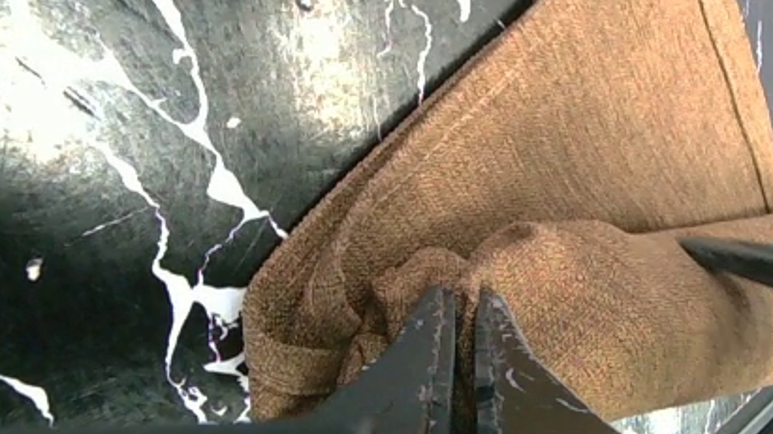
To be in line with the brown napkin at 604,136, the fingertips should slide 3.6cm to the right.
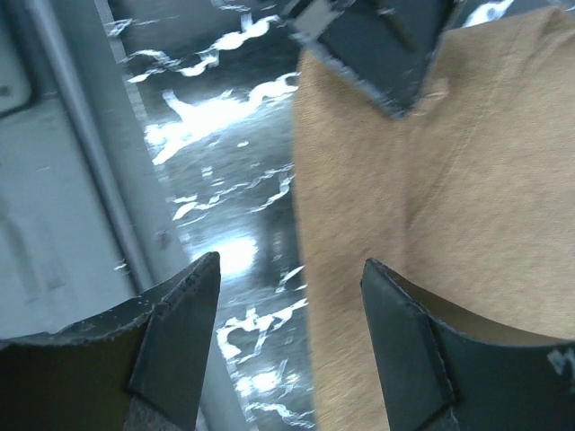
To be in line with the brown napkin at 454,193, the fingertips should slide 9.3cm to the right.
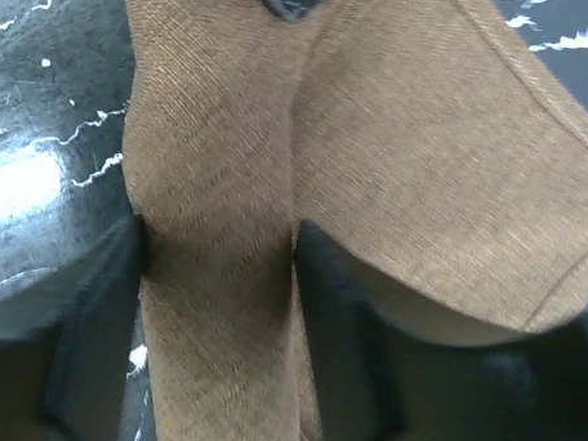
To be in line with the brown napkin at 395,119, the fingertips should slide 6.1cm to the right.
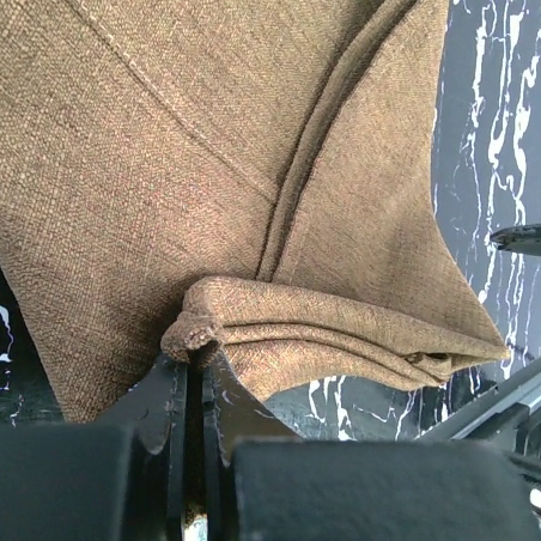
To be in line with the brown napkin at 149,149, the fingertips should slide 1.6cm to the left.
